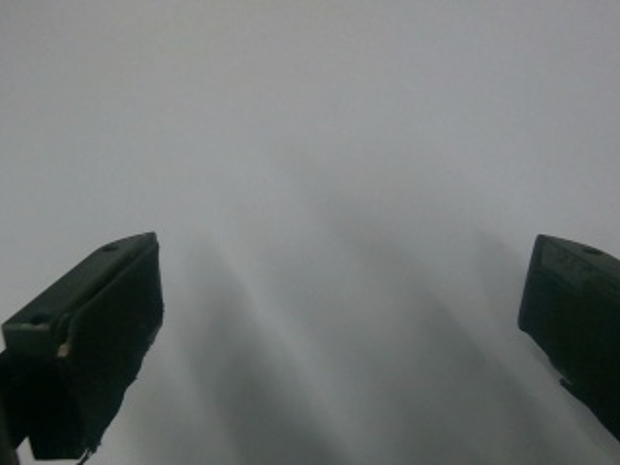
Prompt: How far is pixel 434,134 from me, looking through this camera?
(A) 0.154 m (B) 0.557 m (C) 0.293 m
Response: A

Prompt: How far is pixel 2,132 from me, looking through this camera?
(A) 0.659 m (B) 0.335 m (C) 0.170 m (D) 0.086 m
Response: C

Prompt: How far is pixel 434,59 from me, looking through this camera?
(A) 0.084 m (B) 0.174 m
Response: B

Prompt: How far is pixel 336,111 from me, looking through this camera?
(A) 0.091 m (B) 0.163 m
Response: B

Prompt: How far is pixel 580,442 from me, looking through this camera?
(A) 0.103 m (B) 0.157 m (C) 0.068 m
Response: A

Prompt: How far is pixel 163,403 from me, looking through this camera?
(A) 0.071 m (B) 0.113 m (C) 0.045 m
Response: B

